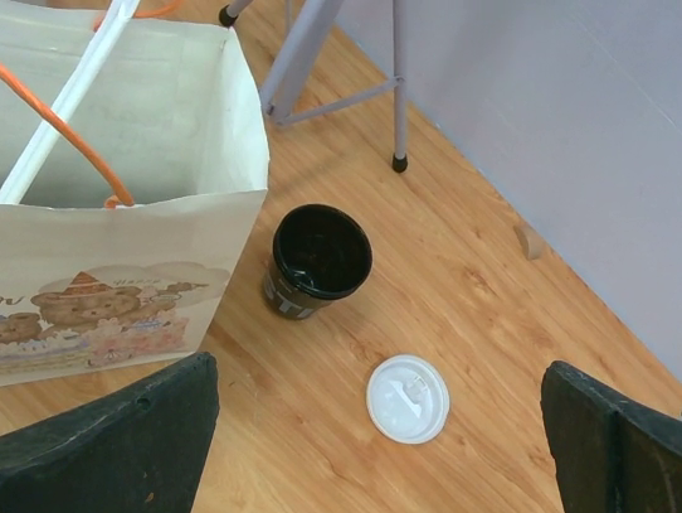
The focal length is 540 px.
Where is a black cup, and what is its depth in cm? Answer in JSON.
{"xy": [321, 248], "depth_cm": 52.8}
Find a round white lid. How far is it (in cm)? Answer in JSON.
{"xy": [407, 385], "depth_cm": 57.6}
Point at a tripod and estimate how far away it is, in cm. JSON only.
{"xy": [306, 32], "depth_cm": 43.1}
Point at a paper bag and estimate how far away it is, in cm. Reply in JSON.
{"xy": [58, 286], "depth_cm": 29.6}
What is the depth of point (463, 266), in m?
0.689
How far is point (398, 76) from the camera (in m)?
0.552
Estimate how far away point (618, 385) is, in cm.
74.2
